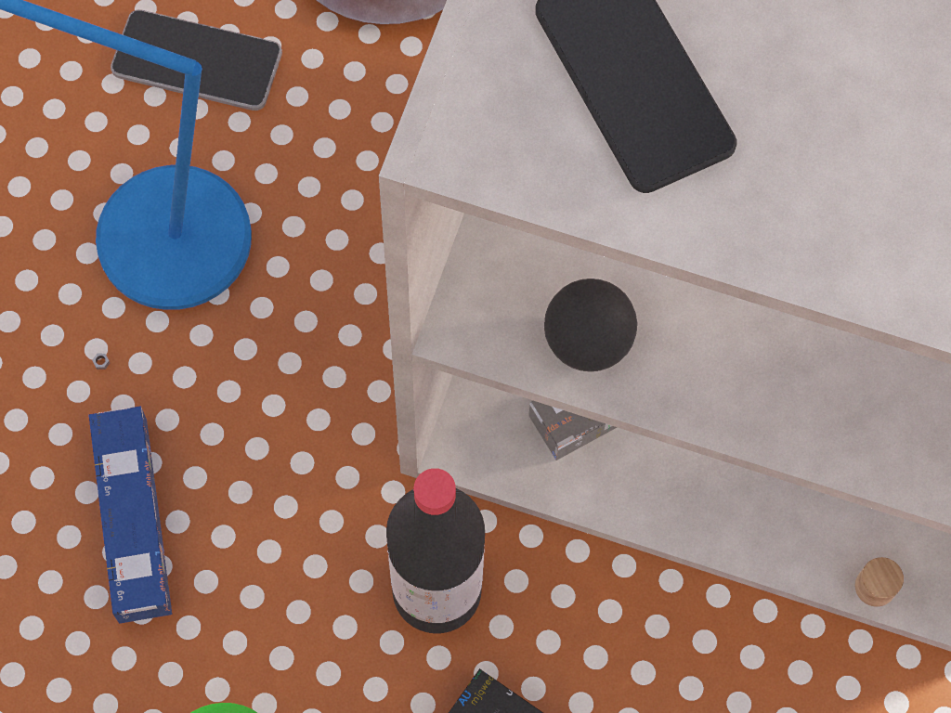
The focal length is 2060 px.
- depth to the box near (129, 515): 5.7 feet.
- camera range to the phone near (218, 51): 6.3 feet.
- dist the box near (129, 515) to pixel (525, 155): 2.1 feet.
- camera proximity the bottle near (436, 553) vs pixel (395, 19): The bottle near (436, 553).
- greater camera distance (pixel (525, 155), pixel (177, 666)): Pixel (177, 666).
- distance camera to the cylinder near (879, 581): 5.6 feet.
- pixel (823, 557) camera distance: 5.7 feet.
